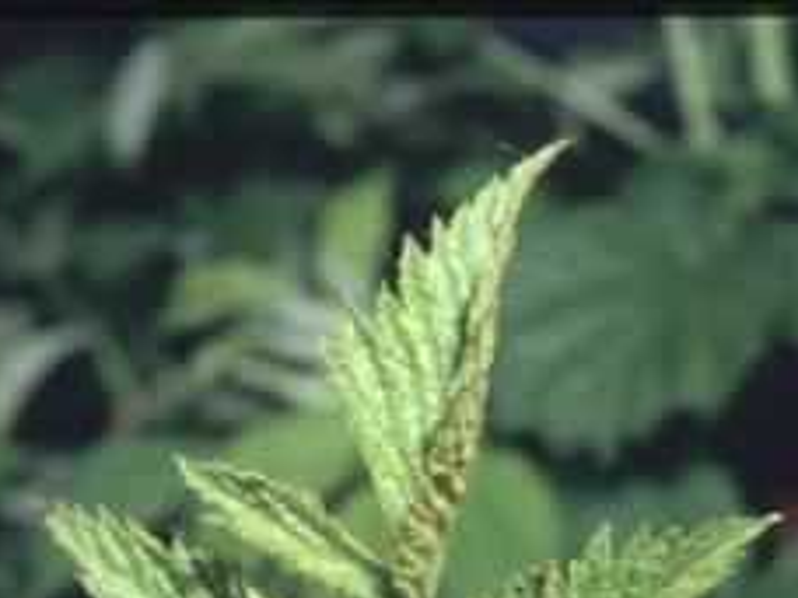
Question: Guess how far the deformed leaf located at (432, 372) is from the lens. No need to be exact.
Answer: 16 in

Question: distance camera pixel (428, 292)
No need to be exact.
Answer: 16 in

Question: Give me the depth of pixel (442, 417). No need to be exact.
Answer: 16 in

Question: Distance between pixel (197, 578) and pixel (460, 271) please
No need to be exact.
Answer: 2 in

